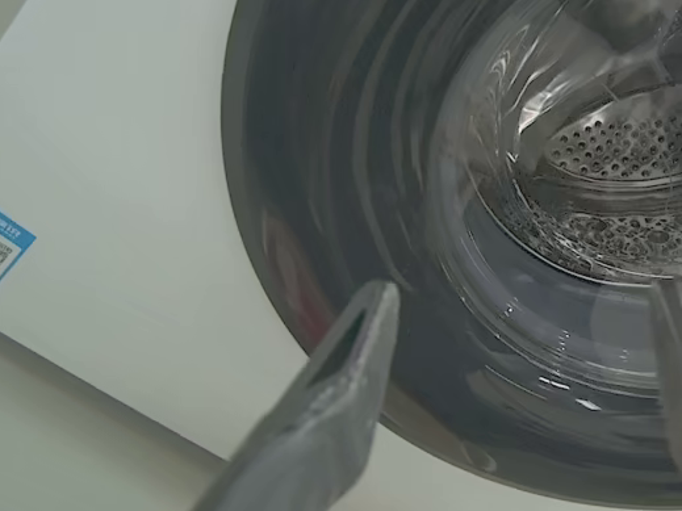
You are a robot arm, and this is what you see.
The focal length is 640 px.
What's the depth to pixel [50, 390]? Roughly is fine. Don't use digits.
Fifty-seven centimetres.
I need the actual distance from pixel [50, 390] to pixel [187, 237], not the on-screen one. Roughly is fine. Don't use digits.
Twenty-two centimetres.
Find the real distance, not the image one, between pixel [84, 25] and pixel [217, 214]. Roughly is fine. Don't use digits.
Twelve centimetres.
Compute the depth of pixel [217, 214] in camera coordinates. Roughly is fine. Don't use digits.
Forty-three centimetres.
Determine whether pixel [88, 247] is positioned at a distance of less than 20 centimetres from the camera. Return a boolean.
False
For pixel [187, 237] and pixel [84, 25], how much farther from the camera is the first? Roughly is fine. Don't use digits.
Seven centimetres.
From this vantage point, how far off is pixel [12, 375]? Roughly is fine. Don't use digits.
Fifty-six centimetres.
